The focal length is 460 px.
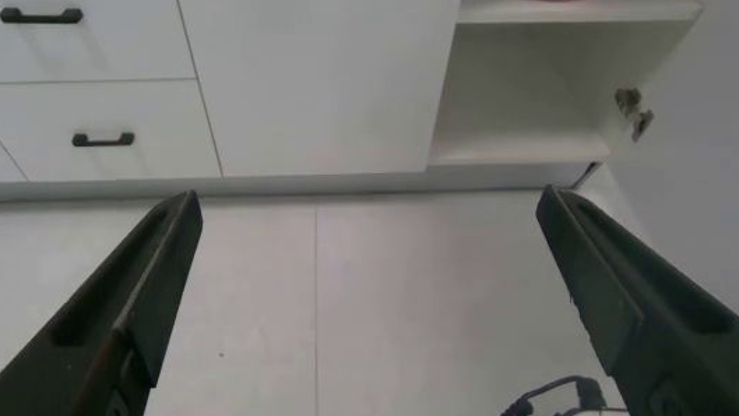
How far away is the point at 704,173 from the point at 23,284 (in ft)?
3.72

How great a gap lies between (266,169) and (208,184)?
14.9cm

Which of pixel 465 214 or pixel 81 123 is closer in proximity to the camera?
pixel 81 123

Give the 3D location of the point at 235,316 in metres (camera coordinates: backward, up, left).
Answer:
(-0.748, -0.185, 0.232)

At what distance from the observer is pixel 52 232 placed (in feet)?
2.69

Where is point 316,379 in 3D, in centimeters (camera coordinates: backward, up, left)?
(-69.3, -26.9, 8.6)

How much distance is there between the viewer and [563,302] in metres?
0.83

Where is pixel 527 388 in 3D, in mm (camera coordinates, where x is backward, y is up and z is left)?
(-716, -286, -246)

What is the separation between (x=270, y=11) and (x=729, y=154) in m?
0.67

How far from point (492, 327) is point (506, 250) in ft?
0.57

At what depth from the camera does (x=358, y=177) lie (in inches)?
36.18

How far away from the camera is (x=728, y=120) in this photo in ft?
2.17

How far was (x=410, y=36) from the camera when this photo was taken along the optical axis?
0.66 meters

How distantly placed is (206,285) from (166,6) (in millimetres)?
452

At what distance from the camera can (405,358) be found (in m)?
0.73

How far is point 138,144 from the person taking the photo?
739 mm

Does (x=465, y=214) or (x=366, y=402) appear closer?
(x=366, y=402)

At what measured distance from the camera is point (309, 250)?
850 millimetres

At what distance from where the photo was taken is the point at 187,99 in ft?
2.25

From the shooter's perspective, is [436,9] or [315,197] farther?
[315,197]

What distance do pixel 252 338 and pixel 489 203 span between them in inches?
21.83
